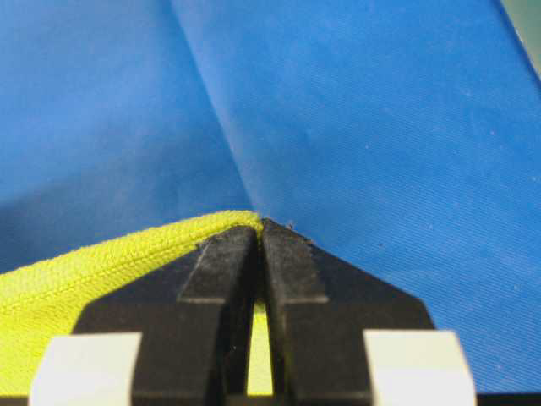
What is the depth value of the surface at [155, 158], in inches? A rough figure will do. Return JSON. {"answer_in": 11}
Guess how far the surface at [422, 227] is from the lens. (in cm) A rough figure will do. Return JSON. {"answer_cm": 26}
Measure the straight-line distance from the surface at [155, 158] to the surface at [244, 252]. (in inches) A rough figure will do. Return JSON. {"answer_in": 6}
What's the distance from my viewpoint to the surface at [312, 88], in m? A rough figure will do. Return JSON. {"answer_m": 0.28}
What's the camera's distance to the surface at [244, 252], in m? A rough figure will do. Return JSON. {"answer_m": 0.12}
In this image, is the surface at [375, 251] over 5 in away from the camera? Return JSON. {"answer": true}
